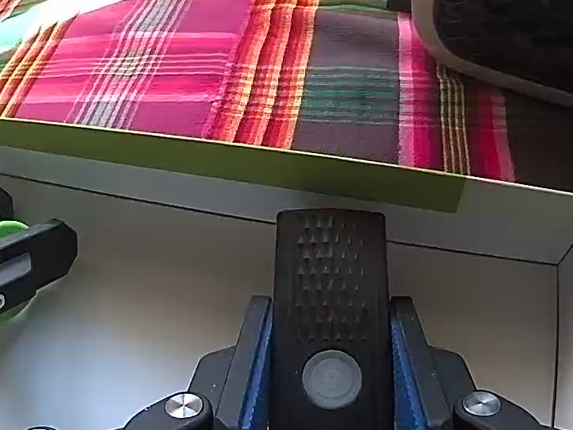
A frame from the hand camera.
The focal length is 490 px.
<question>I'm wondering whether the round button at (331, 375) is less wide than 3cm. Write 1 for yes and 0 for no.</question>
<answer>1</answer>
